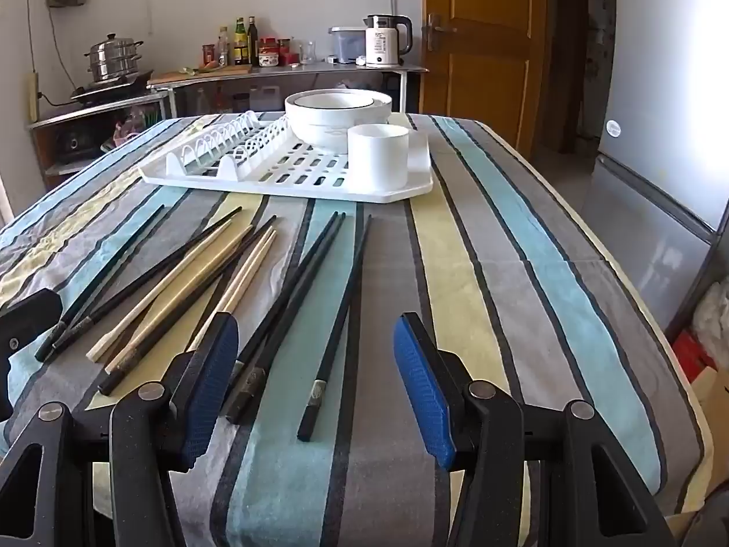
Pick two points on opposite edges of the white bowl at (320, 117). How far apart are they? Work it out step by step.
True size: about 13.5 cm
Opposite edges: (288, 121), (386, 121)
Size in the image = 386 - 288 = 98 px
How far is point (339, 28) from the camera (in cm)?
151.0
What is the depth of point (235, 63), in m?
1.661
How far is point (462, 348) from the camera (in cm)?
21.1
